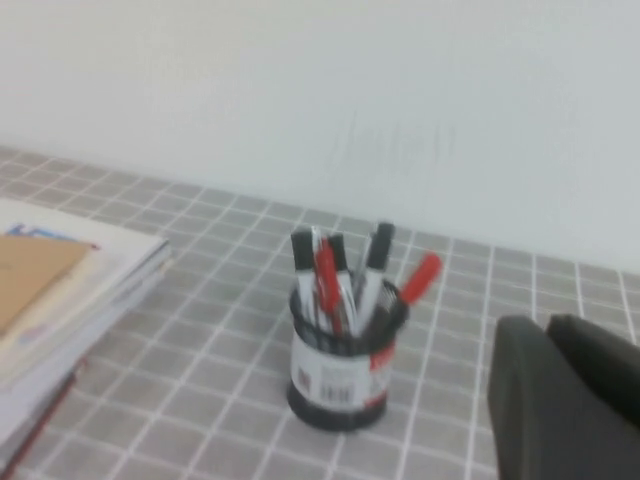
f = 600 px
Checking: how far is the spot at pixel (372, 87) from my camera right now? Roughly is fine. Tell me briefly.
70 cm, roughly.

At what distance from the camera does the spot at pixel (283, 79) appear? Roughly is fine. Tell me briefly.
72 cm or so.

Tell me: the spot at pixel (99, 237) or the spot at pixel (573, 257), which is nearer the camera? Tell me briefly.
Should be the spot at pixel (99, 237).

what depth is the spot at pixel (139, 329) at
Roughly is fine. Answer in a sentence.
I'd estimate 57 cm.

